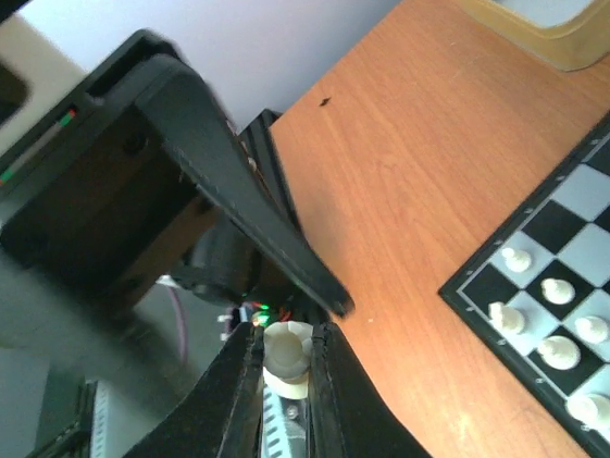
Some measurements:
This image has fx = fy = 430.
- Please tell me if, in the camera image, the end effector must shift up or down to be aimed at the cream-white pawn near x=595, y=409.
- Move down in the image.
- Estimate how much forward motion is left before the fingertips draw even with the cream-white pawn near x=595, y=409.
- 8.9 cm or so.
- Which way is the white pawn near x=518, y=261 from the fingertips, left or right, and how far?
- Around 16.2 cm right.
